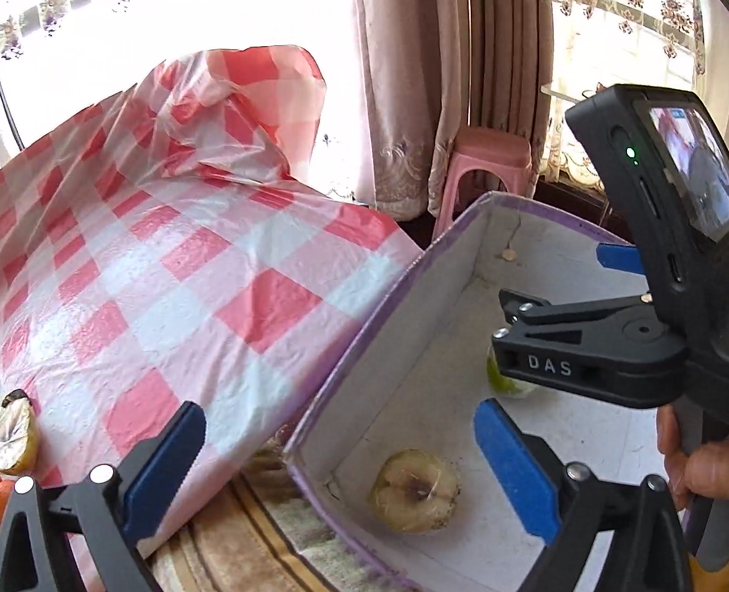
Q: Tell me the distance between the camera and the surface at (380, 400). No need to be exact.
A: 0.25 m
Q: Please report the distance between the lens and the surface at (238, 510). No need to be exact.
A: 0.14 m
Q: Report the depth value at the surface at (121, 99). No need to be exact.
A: 0.37 m
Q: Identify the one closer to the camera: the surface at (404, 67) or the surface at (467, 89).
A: the surface at (404, 67)
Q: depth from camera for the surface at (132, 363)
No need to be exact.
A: 0.18 m
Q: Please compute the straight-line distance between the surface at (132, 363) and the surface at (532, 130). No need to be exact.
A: 1.55 m
